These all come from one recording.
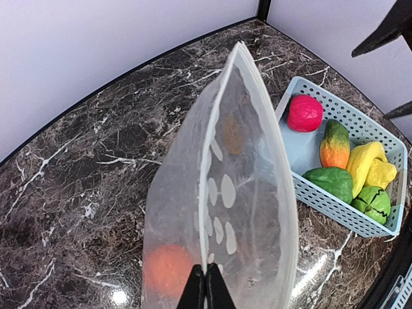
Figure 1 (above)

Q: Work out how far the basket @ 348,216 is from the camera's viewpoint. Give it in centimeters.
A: about 30.0 centimetres
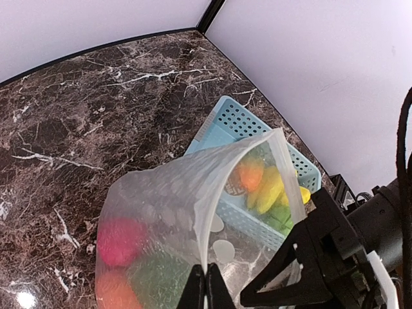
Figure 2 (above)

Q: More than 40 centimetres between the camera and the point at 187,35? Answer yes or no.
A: yes
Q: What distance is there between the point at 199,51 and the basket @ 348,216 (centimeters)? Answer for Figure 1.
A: about 50.5 centimetres
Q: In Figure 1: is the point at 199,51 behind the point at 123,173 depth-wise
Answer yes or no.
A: yes
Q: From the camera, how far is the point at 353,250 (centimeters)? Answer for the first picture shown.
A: about 31.6 centimetres
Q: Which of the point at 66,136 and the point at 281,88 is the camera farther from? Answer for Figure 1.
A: the point at 281,88
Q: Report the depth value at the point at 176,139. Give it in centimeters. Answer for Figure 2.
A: about 44.1 centimetres
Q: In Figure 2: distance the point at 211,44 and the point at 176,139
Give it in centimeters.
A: about 41.7 centimetres
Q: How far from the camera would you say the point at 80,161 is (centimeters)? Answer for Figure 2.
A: about 33.6 centimetres
